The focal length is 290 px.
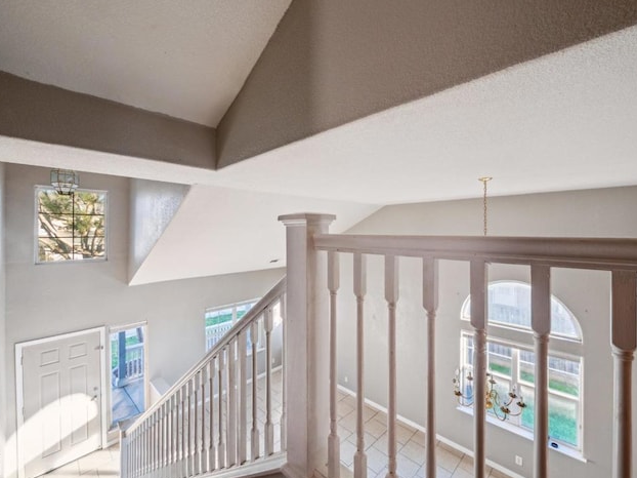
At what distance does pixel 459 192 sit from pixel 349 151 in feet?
7.46

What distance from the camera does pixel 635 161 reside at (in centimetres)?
172

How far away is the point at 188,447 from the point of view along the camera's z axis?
1789mm

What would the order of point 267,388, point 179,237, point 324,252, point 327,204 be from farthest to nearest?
point 327,204 → point 179,237 → point 267,388 → point 324,252

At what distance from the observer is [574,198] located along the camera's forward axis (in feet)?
10.3

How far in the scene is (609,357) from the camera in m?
2.95

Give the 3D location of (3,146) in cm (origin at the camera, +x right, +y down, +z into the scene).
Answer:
(-135, -40, 124)

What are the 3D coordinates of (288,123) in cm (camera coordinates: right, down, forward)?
(-13, -48, 119)

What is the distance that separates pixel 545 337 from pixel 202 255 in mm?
4014

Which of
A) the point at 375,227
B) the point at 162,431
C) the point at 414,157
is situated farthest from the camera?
the point at 375,227

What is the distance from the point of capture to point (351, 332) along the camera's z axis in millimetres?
5269

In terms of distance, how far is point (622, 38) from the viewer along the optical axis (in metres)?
0.58

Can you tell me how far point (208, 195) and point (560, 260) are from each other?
256 centimetres

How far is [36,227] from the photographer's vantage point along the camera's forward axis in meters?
3.69

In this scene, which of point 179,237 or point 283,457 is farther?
point 179,237

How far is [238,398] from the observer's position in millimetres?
1434

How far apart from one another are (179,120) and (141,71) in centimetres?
29

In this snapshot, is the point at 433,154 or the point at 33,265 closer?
the point at 433,154

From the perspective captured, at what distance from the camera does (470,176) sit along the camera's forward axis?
7.28 feet

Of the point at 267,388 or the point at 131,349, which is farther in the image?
the point at 131,349

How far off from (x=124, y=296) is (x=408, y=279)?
14.3 feet

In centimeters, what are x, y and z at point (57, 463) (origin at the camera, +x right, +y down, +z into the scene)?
(-351, 301, 391)

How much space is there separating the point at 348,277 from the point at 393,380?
4.33m
